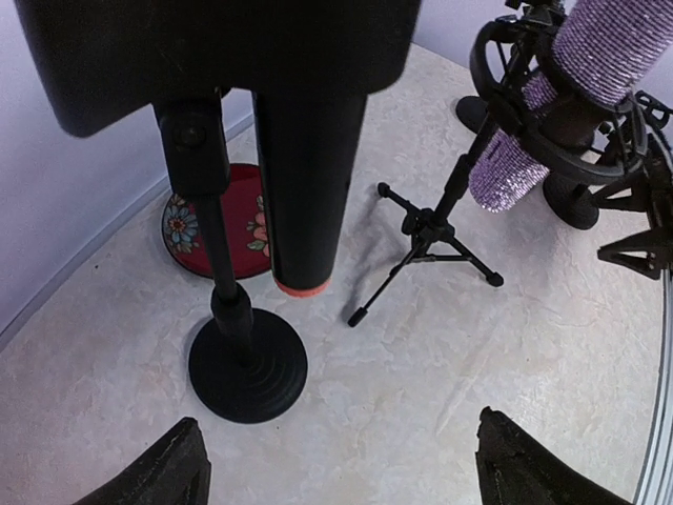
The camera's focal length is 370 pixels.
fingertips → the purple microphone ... 16 cm
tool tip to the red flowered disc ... 36 cm
